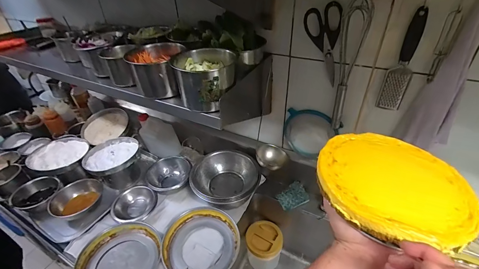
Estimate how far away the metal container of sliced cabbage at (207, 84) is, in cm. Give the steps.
Endpoints: (169, 64), (236, 64)
True size ≈ 16.6 cm
Size in the image = 236 - 169 = 67 px
Focal length ≈ 240 px
Depth = focal length × true size / size in the image = 240 × 16.6 / 67 = 59.5 cm
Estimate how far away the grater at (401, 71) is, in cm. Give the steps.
Endpoints: (428, 7), (383, 109)
True size ≈ 26.3 cm
Size in the image = √((428 - 383)² + (109 - 7)²) = 111 px
Depth = focal length × true size / size in the image = 240 × 26.3 / 111 = 56.9 cm
